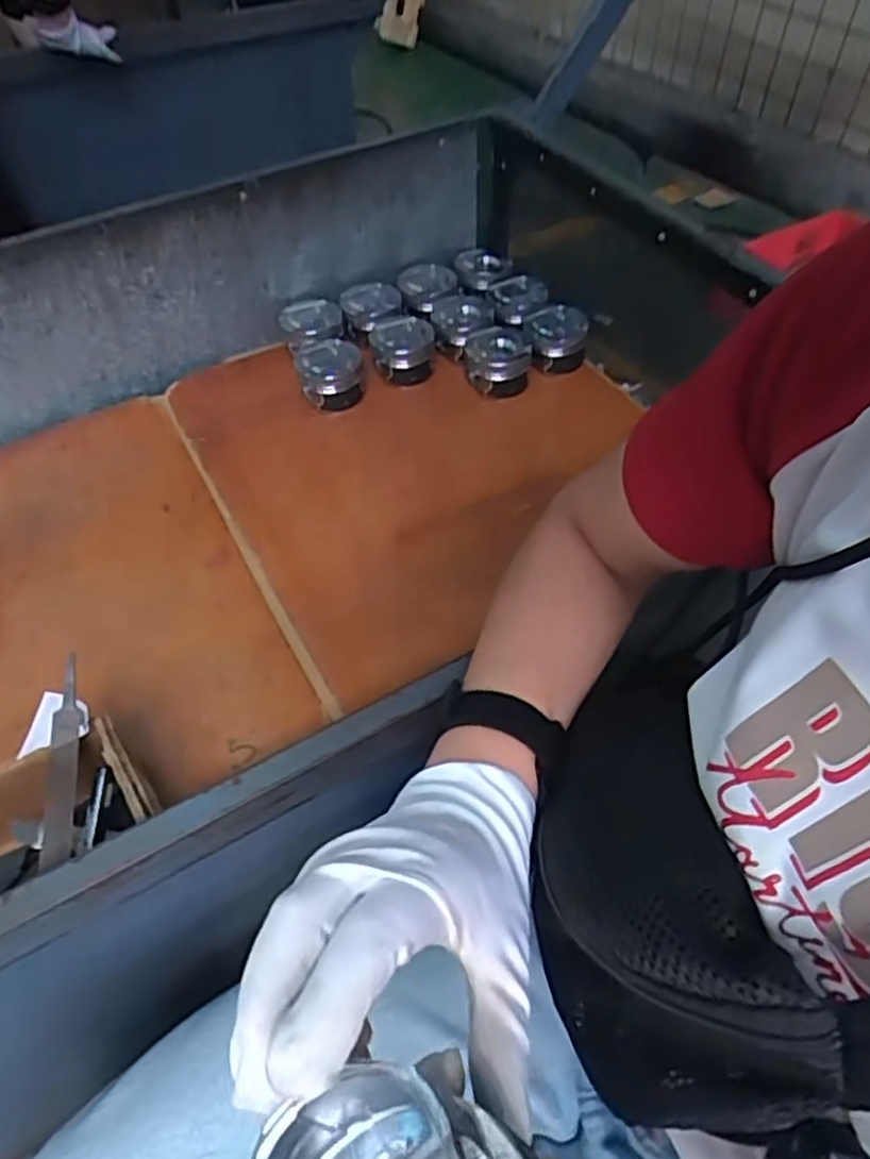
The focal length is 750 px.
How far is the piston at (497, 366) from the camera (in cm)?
96.8
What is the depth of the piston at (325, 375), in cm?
96.3
